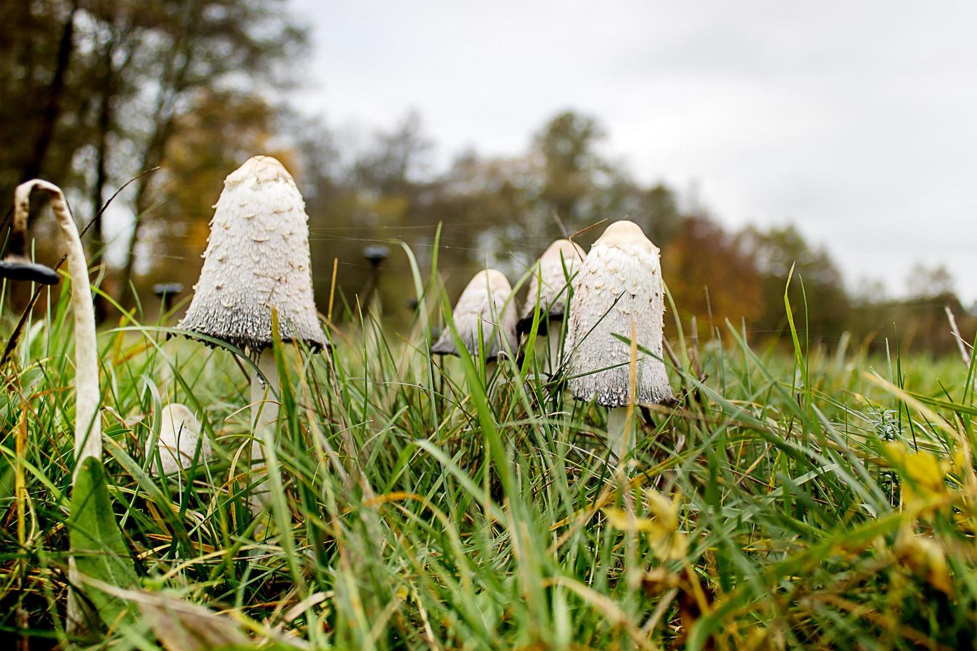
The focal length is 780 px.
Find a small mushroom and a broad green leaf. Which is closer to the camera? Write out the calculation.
Small mushroom: at (256, 279), depth ~ 38.7 cm
Broad green leaf: at (100, 543), depth ~ 29.5 cm
Compare the depths: 29.5 < 38.7
Closer: broad green leaf
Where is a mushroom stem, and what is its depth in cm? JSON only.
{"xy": [81, 355], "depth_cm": 28.5}
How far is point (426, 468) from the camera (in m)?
0.393
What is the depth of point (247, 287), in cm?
38.6
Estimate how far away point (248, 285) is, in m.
0.386
